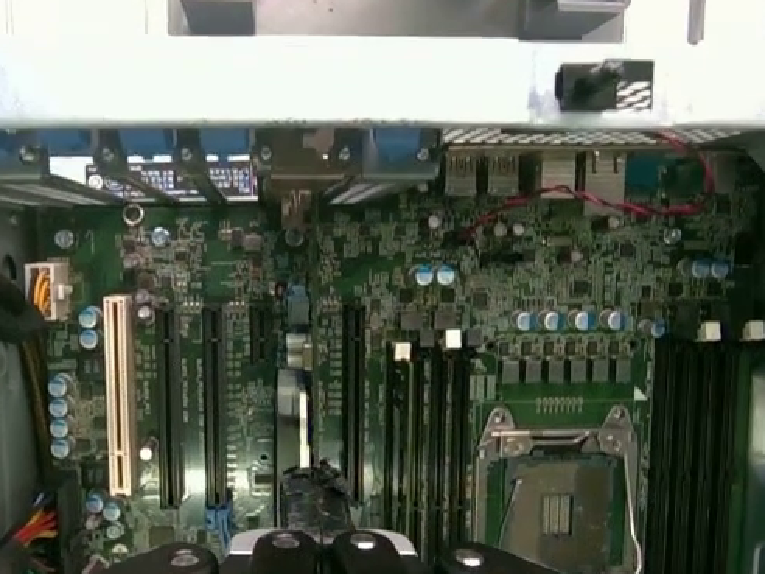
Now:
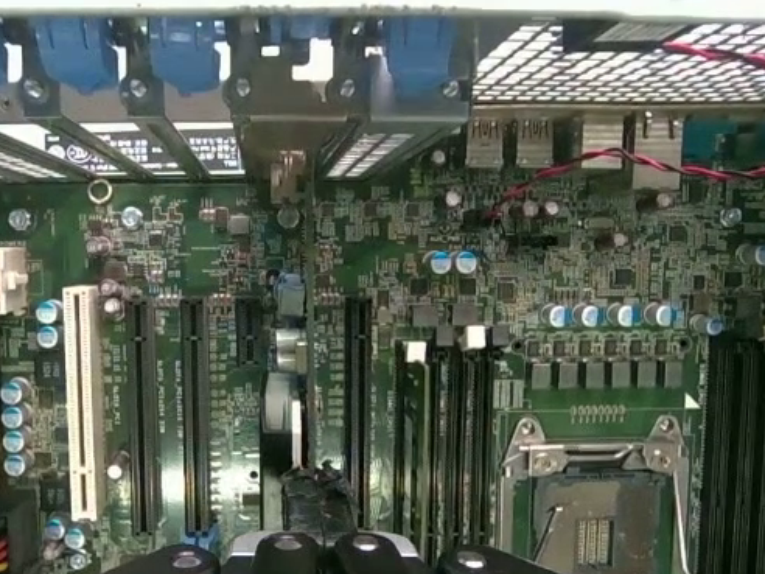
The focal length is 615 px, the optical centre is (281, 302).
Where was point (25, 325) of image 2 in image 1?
[68, 329]
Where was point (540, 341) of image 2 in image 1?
[510, 342]
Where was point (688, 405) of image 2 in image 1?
[637, 397]
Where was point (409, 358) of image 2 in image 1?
[397, 357]
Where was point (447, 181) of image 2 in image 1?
[429, 205]
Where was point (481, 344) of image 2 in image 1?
[458, 345]
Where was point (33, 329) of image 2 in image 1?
[75, 332]
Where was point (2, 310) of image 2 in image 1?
[53, 316]
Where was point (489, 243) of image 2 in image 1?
[465, 258]
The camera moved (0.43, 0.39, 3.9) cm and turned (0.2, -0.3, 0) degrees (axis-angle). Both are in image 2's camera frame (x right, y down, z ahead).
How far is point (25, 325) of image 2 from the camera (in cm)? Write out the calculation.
In image 1: (68, 329)
Lens distortion: small
With the camera's turn undone = (68, 329) rotated by (-0.2, 0.3, 0) degrees = (72, 331)
Parallax in x = 72 - 25 = 47 px
Pixels from centre = 72 - 281 = -209 px
Depth = (focal length * move right - pixels from centre * move ahead) / parallax = (615 * 0.43 - (-209) * 3.9) / 47 = (264.45 - (-815.1)) / 47 = 1079.55 / 47 = 23.0 cm
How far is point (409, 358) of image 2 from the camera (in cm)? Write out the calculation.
In image 1: (397, 357)
Lens distortion: small
With the camera's turn undone = (397, 357) rotated by (-0.2, 0.3, 0) degrees = (400, 359)
Parallax in x = 400 - 409 = -9 px, too small to triangulate
Depth: about 21.5 cm
